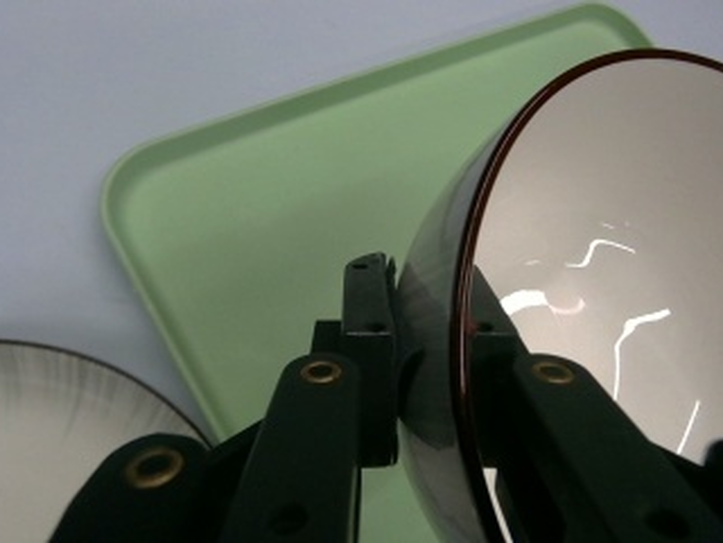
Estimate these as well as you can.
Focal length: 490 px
Where in the image can you see the tray? -> (254, 227)
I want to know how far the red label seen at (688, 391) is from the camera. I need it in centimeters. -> No red label visible
I need to know if pixel (247, 80) is closer than 50 centimetres to the camera. Return a boolean. -> True
